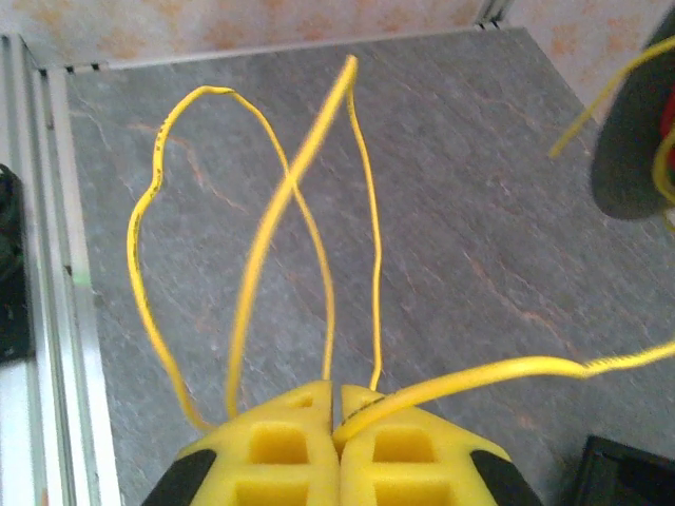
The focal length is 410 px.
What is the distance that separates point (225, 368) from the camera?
0.38m

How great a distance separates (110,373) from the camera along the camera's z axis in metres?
0.36

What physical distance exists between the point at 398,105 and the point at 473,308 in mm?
293

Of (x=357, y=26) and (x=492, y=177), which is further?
(x=357, y=26)

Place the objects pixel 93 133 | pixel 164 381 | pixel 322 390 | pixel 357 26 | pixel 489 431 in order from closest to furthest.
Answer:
pixel 322 390 → pixel 164 381 → pixel 489 431 → pixel 93 133 → pixel 357 26

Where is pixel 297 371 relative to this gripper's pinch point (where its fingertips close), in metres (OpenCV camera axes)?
(-0.042, 0.080, 0.294)

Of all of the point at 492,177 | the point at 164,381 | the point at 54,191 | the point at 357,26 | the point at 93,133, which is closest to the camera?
the point at 164,381

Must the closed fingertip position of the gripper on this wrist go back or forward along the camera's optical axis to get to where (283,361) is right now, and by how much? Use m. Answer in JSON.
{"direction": "forward", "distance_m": 0.296}

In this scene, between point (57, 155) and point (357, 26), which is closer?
point (57, 155)

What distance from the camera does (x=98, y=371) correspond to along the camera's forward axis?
0.36 meters

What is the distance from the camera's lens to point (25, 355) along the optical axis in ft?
1.17

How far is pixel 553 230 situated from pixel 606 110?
237mm

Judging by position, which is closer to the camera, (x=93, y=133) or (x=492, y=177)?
(x=93, y=133)

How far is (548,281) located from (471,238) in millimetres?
102

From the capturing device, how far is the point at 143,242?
1.373ft

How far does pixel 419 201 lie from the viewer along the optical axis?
498 millimetres

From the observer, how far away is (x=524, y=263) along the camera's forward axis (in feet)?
1.59

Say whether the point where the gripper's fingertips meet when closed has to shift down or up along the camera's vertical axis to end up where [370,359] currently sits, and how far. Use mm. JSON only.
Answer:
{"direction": "down", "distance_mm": 73}

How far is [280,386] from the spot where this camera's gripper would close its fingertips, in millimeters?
305

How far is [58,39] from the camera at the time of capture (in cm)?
53.1

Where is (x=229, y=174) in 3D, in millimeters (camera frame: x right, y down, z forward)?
(-129, -86, 471)

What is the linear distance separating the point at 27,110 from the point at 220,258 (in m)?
0.29

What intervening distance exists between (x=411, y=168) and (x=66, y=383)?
1.402 ft

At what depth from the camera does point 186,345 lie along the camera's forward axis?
1.251 ft

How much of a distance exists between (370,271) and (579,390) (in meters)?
0.25

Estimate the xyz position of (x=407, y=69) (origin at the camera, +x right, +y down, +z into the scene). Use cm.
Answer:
(9.7, -26.5, 60.2)

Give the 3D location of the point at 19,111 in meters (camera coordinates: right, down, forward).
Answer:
(-0.365, -0.157, 0.462)
